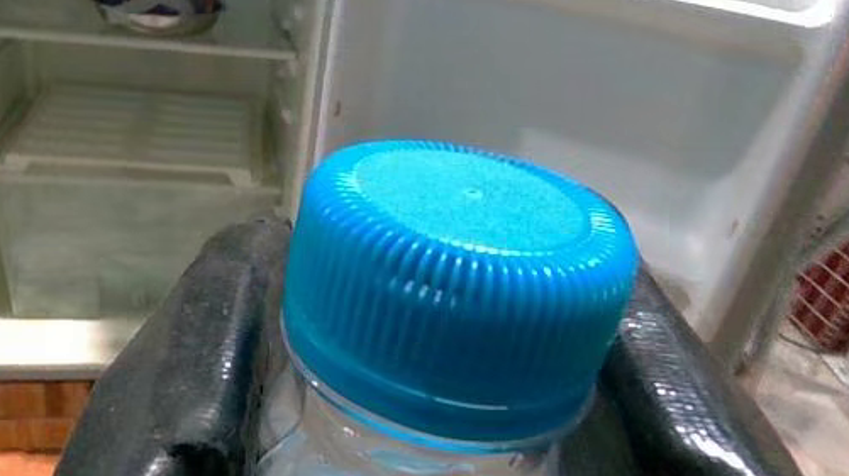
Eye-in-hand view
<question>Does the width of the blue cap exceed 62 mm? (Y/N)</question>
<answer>N</answer>
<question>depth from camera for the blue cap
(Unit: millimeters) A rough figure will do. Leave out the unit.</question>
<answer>57</answer>
